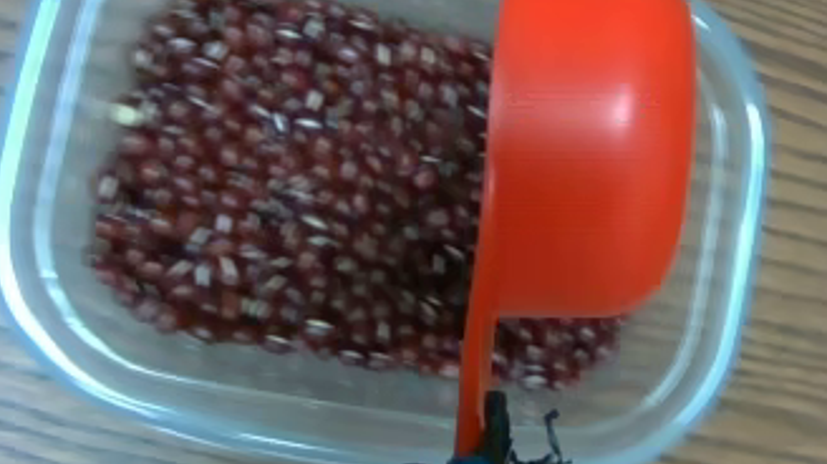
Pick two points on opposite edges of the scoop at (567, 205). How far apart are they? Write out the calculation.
True span ~ 2.9 cm
Edge pixels: (486, 197), (681, 218)
Span in pixels = sqrt((681 - 486)**2 + (218 - 197)**2) = 196 px
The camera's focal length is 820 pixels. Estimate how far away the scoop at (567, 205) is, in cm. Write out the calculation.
Depth = focal length * true span / span in pixels = 820 * 2.9 / 196 = 12.1 cm
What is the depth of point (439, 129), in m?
0.215
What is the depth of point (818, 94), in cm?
27.7
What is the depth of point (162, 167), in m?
0.189
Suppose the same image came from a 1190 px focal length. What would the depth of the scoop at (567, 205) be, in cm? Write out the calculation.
Depth = focal length * true span / span in pixels = 1190 * 2.9 / 196 = 17.6 cm
